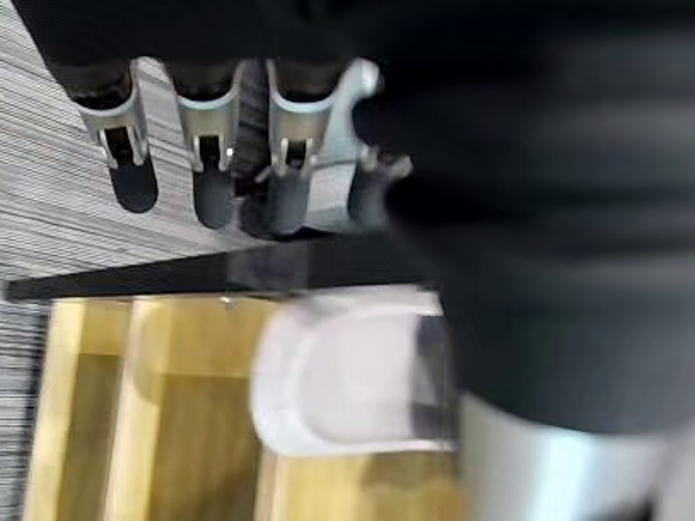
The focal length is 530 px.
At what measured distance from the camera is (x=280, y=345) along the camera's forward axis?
0.847ft

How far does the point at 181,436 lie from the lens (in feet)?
1.392

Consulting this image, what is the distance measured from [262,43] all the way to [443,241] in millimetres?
43

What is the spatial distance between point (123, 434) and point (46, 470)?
20.8 cm

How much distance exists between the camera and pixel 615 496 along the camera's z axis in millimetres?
107

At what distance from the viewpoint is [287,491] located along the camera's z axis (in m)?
0.295

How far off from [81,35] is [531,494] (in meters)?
0.115

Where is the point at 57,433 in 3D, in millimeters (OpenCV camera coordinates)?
(-306, 182, 524)

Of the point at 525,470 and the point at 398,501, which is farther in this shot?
the point at 398,501

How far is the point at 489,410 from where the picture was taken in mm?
97

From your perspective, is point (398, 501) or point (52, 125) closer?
point (398, 501)

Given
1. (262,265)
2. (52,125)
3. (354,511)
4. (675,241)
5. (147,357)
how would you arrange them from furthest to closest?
(52,125), (147,357), (354,511), (262,265), (675,241)

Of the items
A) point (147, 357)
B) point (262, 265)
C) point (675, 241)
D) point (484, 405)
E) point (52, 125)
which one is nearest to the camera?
point (675, 241)

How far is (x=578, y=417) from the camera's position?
3.39 inches

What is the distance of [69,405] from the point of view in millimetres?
532

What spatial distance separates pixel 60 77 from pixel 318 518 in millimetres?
285

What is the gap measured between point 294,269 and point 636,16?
0.655 feet

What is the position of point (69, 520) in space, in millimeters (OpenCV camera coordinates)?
(-296, 277, 523)

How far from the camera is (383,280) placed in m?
0.223

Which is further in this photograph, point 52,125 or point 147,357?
point 52,125

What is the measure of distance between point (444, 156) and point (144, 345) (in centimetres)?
38.5

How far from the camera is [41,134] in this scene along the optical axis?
635 millimetres

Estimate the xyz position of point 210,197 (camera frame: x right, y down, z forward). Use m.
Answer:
(-0.042, -0.019, 0.163)
